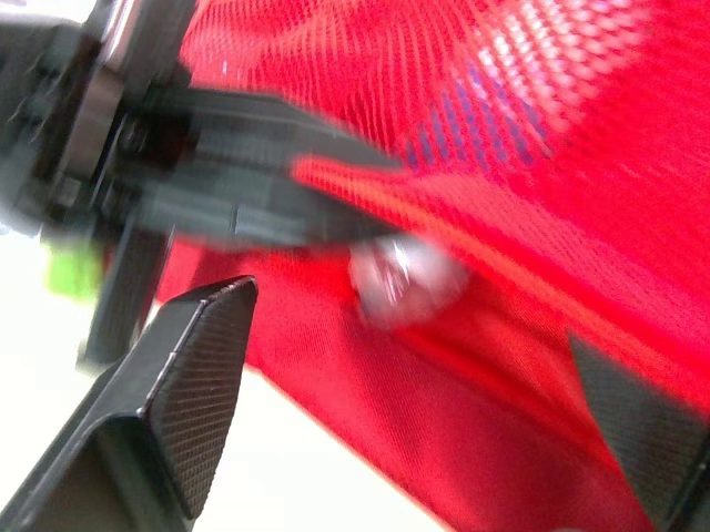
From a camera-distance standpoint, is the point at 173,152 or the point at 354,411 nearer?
the point at 173,152

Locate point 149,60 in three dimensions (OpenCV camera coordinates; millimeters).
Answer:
(-46, -45, 93)

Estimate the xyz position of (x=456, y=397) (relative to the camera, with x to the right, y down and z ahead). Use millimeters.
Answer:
(29, 38, 128)

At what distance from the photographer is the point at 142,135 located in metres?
0.094

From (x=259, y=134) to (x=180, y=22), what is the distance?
38 mm

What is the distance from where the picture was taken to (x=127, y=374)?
0.062m

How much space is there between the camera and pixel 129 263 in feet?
0.349

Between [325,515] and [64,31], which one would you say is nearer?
[64,31]

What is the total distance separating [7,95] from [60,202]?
0.072ft

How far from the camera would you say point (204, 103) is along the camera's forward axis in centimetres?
9.0

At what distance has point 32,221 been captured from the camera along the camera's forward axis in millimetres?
94

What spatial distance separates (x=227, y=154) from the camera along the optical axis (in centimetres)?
8.6

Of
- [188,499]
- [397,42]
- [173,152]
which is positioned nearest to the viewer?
[188,499]

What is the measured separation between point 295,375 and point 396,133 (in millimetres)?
85

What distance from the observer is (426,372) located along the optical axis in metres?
0.133

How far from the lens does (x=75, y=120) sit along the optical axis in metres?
0.084

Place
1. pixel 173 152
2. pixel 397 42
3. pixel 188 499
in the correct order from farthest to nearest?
pixel 397 42
pixel 173 152
pixel 188 499

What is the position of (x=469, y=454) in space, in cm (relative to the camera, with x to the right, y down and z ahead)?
(3.1, 5.2, 11.9)

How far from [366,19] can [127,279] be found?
0.355ft

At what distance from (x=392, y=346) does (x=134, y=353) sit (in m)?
0.088

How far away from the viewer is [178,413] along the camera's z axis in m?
0.062

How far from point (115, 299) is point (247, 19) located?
0.406 ft

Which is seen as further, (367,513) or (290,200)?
(367,513)
